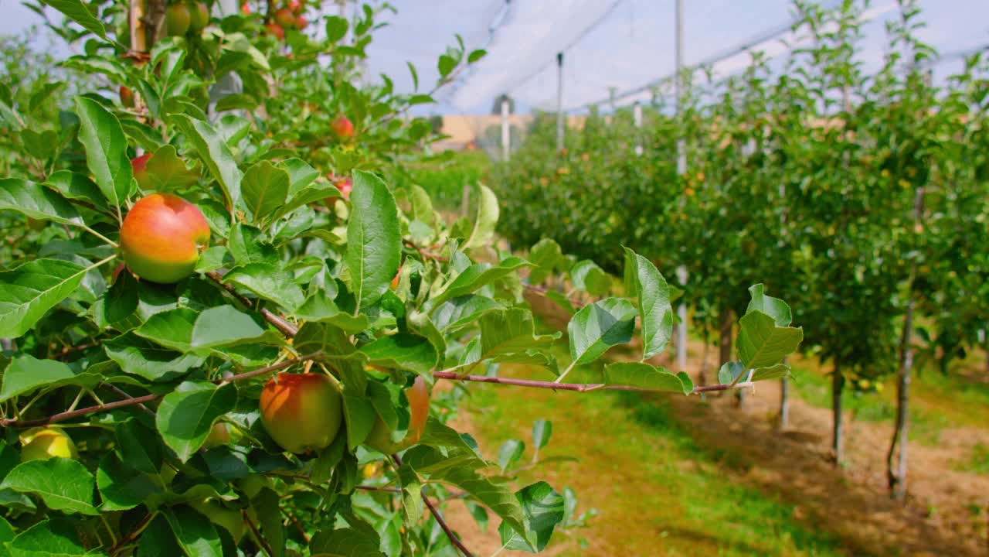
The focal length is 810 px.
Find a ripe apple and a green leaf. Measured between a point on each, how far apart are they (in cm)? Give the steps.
Ripe apple: at (163, 238), depth: about 65.4 cm
Green leaf: at (372, 239), depth: about 60.6 cm
Offset across the image: about 17.5 cm
Depth offset = 65.4 - 60.6 = 4.8 cm
Distance = sqrt(offset across the image^2 + depth offset^2) = sqrt(17.5^2 + 4.8^2) = 18.1 cm
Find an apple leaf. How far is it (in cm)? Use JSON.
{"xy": [105, 151], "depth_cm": 68.7}
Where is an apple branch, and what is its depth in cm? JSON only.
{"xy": [576, 387], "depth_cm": 64.3}
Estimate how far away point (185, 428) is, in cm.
58.0
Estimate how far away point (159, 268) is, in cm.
66.2
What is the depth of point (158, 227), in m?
0.653
